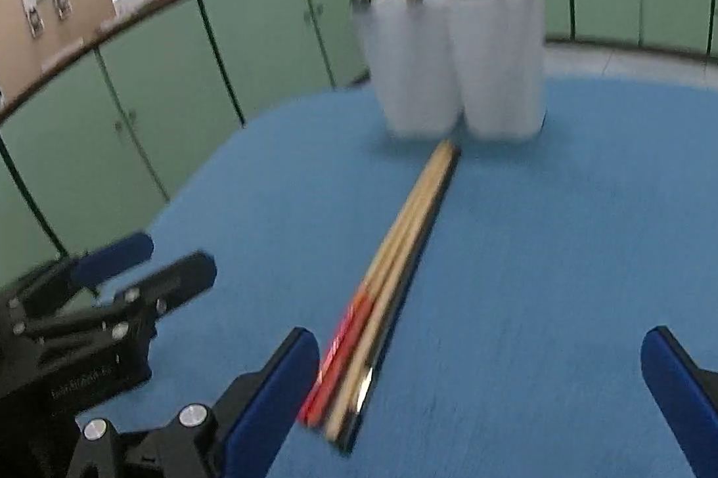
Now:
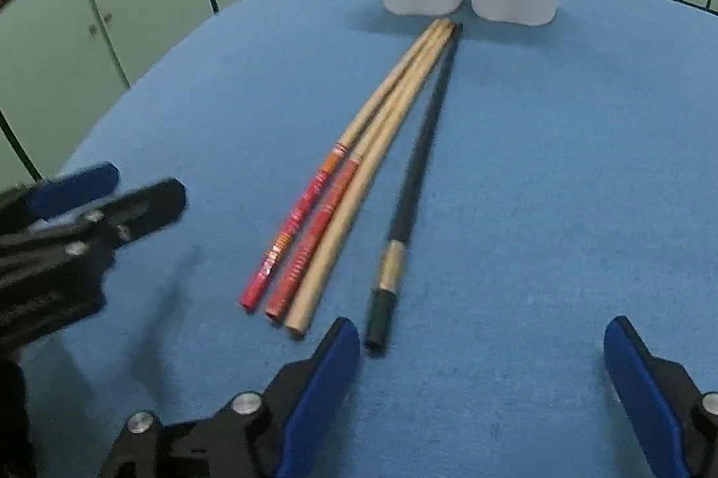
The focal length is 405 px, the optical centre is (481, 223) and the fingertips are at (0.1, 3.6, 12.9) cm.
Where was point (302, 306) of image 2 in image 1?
[337, 418]
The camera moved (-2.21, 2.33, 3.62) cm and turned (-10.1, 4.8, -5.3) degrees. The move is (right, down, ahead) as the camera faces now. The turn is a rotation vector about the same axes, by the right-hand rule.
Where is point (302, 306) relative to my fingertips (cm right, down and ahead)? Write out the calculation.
Same point in image 1: (337, 418)
Lens distortion: too large to triangulate
Depth by eye: about 12.8 cm
Right of the camera: about -6.2 cm
Down from the camera: about 2.9 cm
Offset = (right, down, depth) - fingertips = (-6.2, 2.9, 12.8) - (0.1, 3.6, 12.9) = (-6.3, -0.7, -0.1) cm
Between the fingers? no
